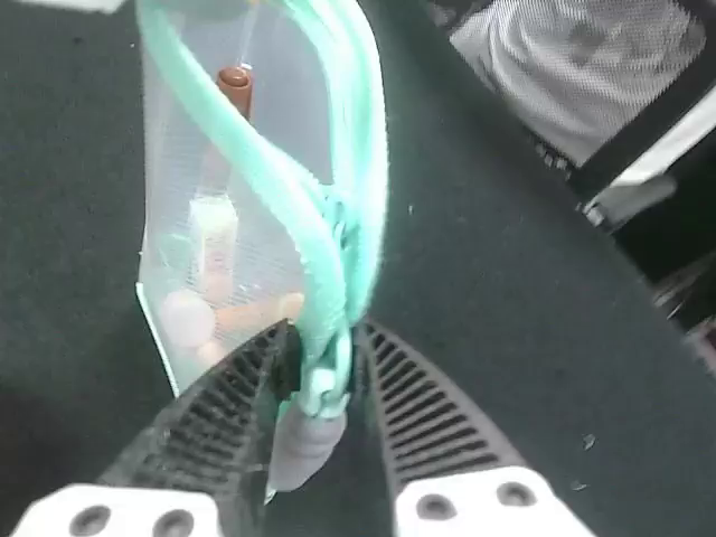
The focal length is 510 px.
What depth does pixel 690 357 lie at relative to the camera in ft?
1.377

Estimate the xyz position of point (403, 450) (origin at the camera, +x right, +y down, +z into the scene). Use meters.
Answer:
(0.009, 0.033, 0.089)

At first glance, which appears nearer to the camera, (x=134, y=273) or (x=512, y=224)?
(x=134, y=273)

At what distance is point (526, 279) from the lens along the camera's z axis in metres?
0.400

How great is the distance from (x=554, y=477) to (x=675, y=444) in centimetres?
11.7

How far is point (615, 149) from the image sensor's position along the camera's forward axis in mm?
588

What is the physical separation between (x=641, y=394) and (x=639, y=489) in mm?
72

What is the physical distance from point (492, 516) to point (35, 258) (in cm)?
28.7

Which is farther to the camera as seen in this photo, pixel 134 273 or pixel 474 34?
pixel 474 34

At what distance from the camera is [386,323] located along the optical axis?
33.7 centimetres

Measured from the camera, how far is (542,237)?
1.412ft

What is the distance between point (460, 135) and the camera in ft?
1.510

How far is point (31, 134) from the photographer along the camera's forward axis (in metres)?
0.318

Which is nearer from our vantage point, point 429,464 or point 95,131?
point 429,464

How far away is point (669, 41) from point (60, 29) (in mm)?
553

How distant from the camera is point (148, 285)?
0.892ft

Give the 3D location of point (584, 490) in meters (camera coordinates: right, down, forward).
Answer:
(0.149, 0.146, 0.327)
